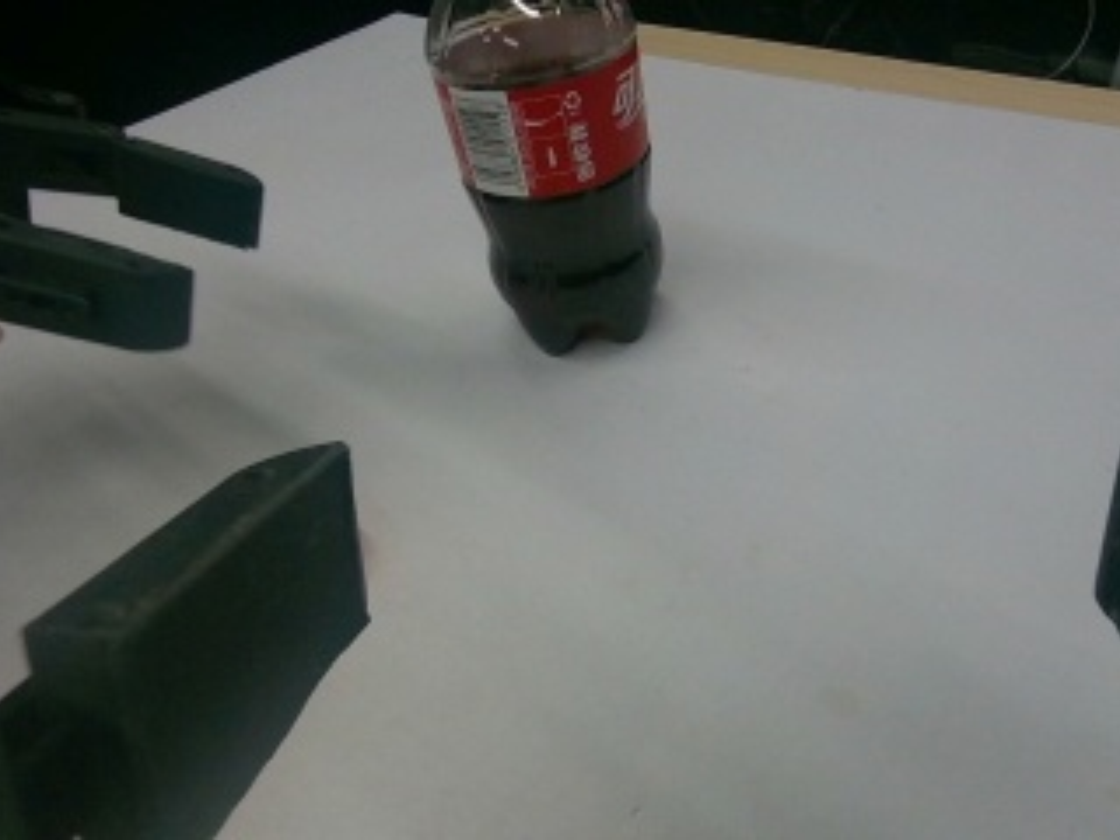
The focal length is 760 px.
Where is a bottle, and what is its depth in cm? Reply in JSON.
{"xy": [530, 61], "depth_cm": 21.0}
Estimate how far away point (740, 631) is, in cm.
19.6
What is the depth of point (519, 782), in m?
0.174
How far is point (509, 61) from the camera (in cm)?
21.0
